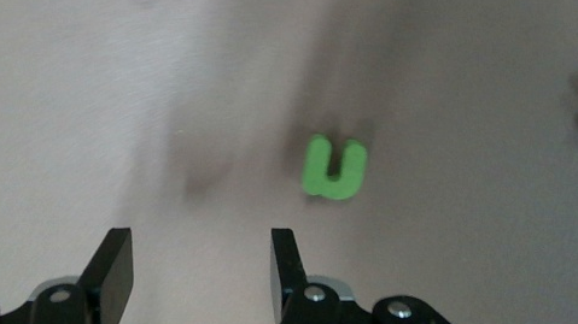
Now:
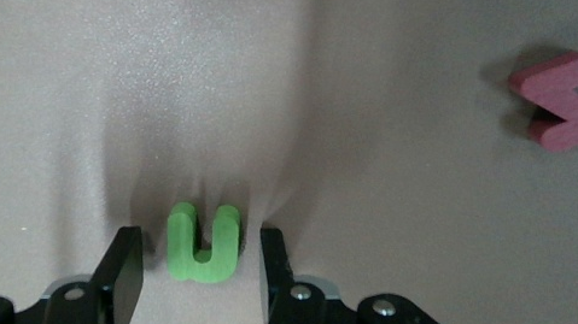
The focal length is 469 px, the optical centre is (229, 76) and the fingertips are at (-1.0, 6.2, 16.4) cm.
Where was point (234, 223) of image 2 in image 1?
[363, 151]
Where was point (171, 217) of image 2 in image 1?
[310, 143]
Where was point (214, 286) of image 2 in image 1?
[339, 202]
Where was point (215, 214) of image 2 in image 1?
[346, 144]
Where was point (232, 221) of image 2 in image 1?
[362, 149]
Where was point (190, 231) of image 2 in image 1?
[325, 155]
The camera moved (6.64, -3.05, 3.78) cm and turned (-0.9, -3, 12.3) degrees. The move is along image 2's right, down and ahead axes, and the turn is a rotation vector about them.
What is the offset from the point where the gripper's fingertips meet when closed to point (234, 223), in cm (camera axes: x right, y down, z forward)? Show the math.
Same point in image 1: (363, 151)
Lens distortion: small
With the camera's turn undone = (363, 151) rotated by (0.9, 3, -12.3) degrees = (402, 111)
Shift in x = 402 − 234 = 168 px
Pixels from centre = 402 − 229 = 173 px
Depth = (focal length × move right − pixels from centre × move ahead) ÷ shift = (469 × 6.64 − 173 × 3.78) ÷ 168 = (3114.16 − 653.94) ÷ 168 = 2460.22 ÷ 168 = 14.6 cm
Right of the camera = (x − centre x) × depth ÷ focal length = (234 − 229) × 14.6 ÷ 469 = 0.2 cm
Down from the camera = (y − centre y) × depth ÷ focal length = (223 − 76) × 14.6 ÷ 469 = 4.6 cm
Offset = (right, down, depth) − fingertips = (0.2, 4.6, 14.6) − (-1.0, 6.2, 16.4) = (1.2, -1.6, -1.8) cm
Would the fingertips close on that exact spot? maybe
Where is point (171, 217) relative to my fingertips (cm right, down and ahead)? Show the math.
Same point in image 1: (310, 143)
Lens distortion: small
With the camera's turn undone = (310, 143) rotated by (0.9, 3, -12.3) degrees = (347, 115)
Shift in x = 347 − 171 = 176 px
Pixels from centre = 347 − 229 = 118 px
Depth = (focal length × move right − pixels from centre × move ahead) ÷ shift = (469 × 6.64 − 118 × 3.78) ÷ 176 = (3114.16 − 446.04) ÷ 176 = 2668.12 ÷ 176 = 15.2 cm
Right of the camera = (x − centre x) × depth ÷ focal length = (171 − 229) × 15.2 ÷ 469 = -1.9 cm
Down from the camera = (y − centre y) × depth ÷ focal length = (217 − 76) × 15.2 ÷ 469 = 4.6 cm
Offset = (right, down, depth) − fingertips = (-1.9, 4.6, 15.2) − (-1.0, 6.2, 16.4) = (-0.9, -1.6, -1.2) cm
Would the fingertips close on that exact spot? maybe
